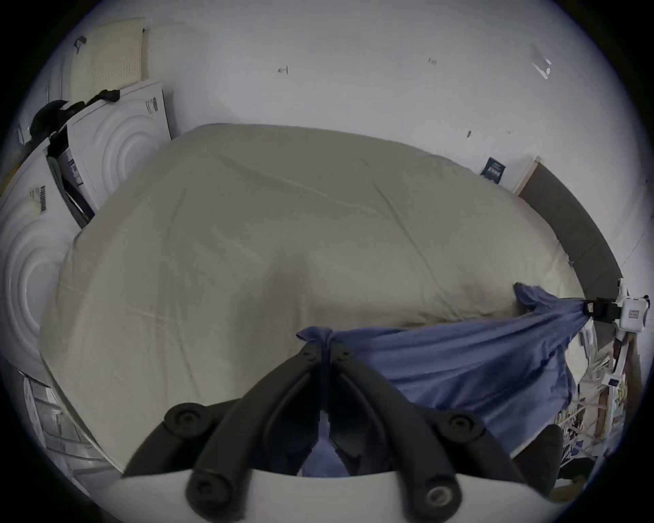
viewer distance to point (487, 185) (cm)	69.4
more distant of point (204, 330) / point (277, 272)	point (277, 272)
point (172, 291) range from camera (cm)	21.5
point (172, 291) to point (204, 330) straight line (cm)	8.3
